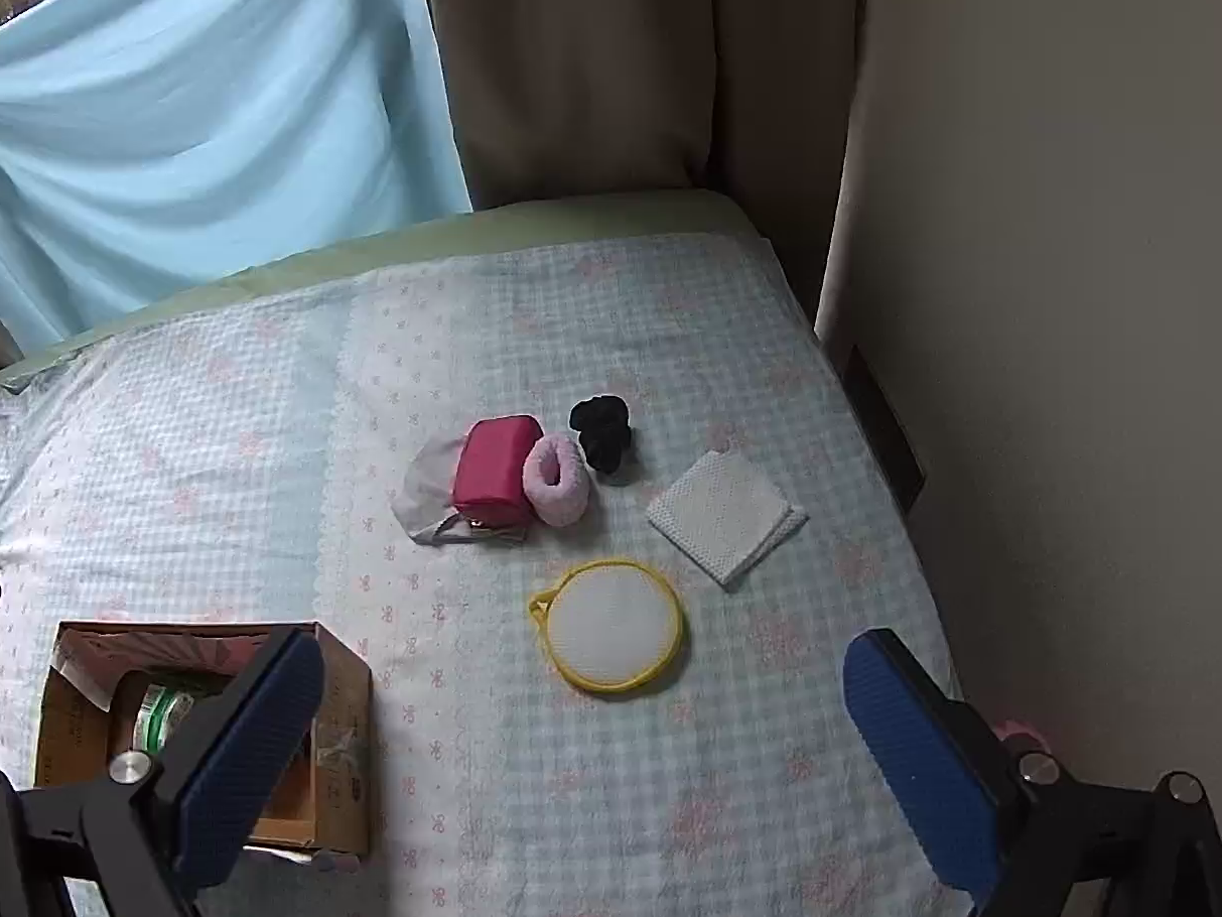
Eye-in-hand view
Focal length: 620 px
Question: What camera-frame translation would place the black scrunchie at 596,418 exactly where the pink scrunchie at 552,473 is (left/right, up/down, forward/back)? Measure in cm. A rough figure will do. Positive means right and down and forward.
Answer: (-4, 5, -2)

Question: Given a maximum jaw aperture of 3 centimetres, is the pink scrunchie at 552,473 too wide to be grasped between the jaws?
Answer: yes

